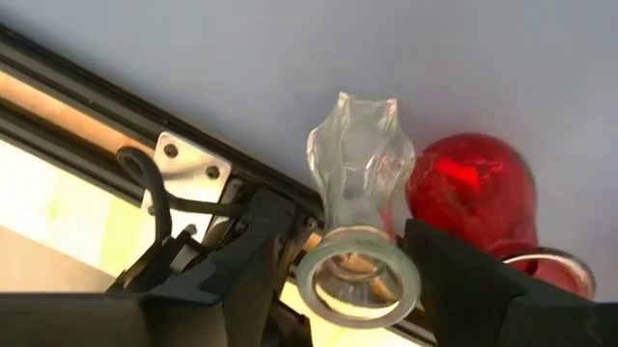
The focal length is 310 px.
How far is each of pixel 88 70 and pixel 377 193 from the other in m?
0.21

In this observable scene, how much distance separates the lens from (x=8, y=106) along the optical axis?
21.8 centimetres

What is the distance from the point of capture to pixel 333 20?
17.1 centimetres

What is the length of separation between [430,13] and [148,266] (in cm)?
18.2

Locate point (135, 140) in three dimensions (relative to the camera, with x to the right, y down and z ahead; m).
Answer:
(-0.116, -0.024, 0.205)

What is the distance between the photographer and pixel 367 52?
0.579 ft

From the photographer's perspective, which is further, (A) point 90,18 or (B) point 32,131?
(B) point 32,131

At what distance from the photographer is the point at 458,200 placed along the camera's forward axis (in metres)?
0.16

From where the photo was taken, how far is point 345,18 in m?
0.17

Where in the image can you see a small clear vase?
(359, 158)

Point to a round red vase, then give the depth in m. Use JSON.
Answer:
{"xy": [474, 183], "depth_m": 0.157}

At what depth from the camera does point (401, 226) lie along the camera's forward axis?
211mm

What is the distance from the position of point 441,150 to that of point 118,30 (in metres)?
0.21

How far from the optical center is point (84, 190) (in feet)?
0.80

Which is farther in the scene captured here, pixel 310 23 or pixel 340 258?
pixel 310 23

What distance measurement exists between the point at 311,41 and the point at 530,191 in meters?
0.14

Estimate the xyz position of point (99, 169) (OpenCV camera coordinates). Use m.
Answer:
(-0.150, -0.005, 0.219)

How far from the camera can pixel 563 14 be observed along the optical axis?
0.16 metres

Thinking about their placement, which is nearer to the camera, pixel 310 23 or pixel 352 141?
pixel 352 141
